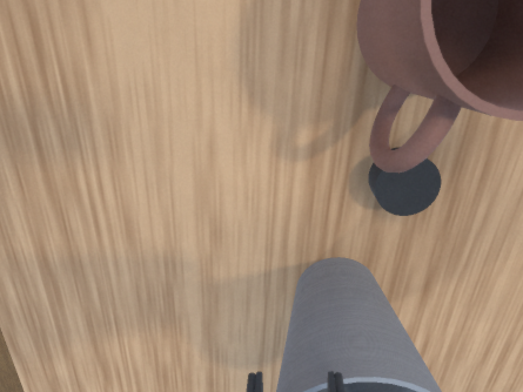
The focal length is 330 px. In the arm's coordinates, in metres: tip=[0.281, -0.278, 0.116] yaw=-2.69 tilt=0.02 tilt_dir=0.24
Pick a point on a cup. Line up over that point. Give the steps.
Cup: at (363, 351)
Spot straight below the gripper: (295, 223)
Error right in the image ~ 0.032 m
Error up in the image ~ -0.018 m
Image right, in the arm's axes = (cos(yaw), sin(yaw)) = (cos(-2.69), sin(-2.69)) = (-0.900, -0.436)
Image up, in the arm's axes = (-sin(yaw), cos(yaw)) = (0.436, -0.900)
Move = error right * image right + error up * image up = 0.032 * (-0.900, -0.436) + (-0.018) * (0.436, -0.900) = (-0.037, 0.002) m
Target = tip + move = (0.281, -0.278) + (-0.037, 0.002) = (0.244, -0.276) m
Distance to move = sqrt((-0.037)**2 + 0.002**2) = 0.037 m
Already lined up (within 0.02 m)? 0.037 >= 0.02, so no
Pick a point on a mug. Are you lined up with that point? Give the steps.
Mug: at (508, 21)
Spot straight below the gripper: (295, 223)
Error right in the image ~ 0.109 m
Error up in the image ~ 0.123 m
Image right, in the arm's axes = (cos(yaw), sin(yaw)) = (cos(-2.69), sin(-2.69)) = (-0.900, -0.436)
Image up, in the arm's axes = (-sin(yaw), cos(yaw)) = (0.436, -0.900)
Move = error right * image right + error up * image up = 0.109 * (-0.900, -0.436) + 0.123 * (0.436, -0.900) = (-0.044, -0.158) m
Target = tip + move = (0.281, -0.278) + (-0.044, -0.158) = (0.237, -0.436) m
Distance to move = sqrt((-0.044)**2 + (-0.158)**2) = 0.164 m
Lined up (within 0.02 m)? 0.164 >= 0.02, so no
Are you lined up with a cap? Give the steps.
Cap: at (406, 188)
Spot straight below the gripper: (295, 223)
Error right in the image ~ 0.068 m
Error up in the image ~ 0.034 m
Image right, in the arm's axes = (cos(yaw), sin(yaw)) = (cos(-2.69), sin(-2.69)) = (-0.900, -0.436)
Image up, in the arm's axes = (-sin(yaw), cos(yaw)) = (0.436, -0.900)
Move = error right * image right + error up * image up = 0.068 * (-0.900, -0.436) + 0.034 * (0.436, -0.900) = (-0.046, -0.060) m
Target = tip + move = (0.281, -0.278) + (-0.046, -0.060) = (0.235, -0.338) m
Distance to move = sqrt((-0.046)**2 + (-0.060)**2) = 0.076 m
Lined up (within 0.02 m)? 0.076 >= 0.02, so no
